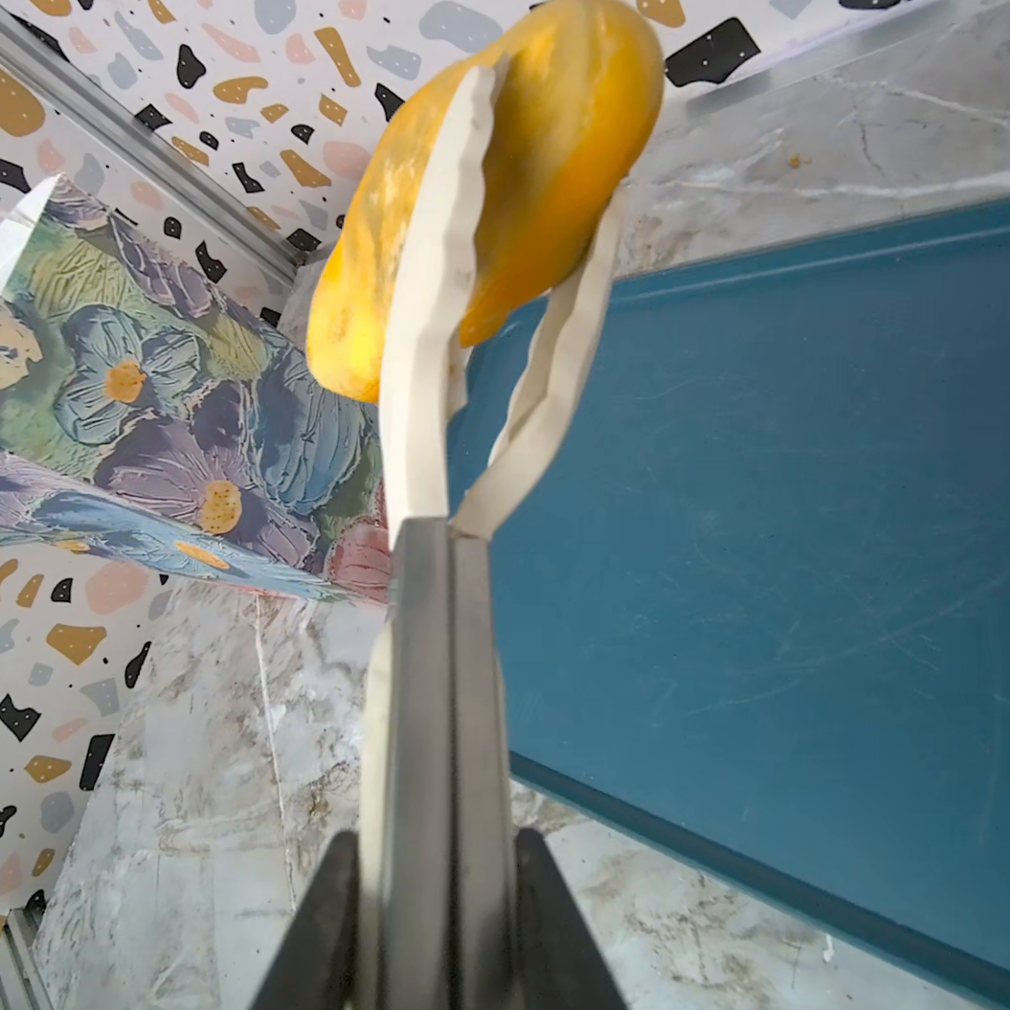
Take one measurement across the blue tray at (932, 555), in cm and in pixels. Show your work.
True span ≈ 27.1 cm
Edges: (931, 216), (931, 976)
Span in pixels = 976 − 216 = 760 px
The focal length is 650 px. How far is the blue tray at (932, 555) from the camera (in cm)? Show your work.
Distance = focal length × true span ÷ span in pixels = 650 × 27.1 ÷ 760 = 23.2 cm
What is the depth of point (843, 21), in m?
0.377
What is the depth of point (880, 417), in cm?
26.8
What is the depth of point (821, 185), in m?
0.334
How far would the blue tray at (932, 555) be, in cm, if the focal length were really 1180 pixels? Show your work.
Distance = focal length × true span ÷ span in pixels = 1180 × 27.1 ÷ 760 = 42.1 cm
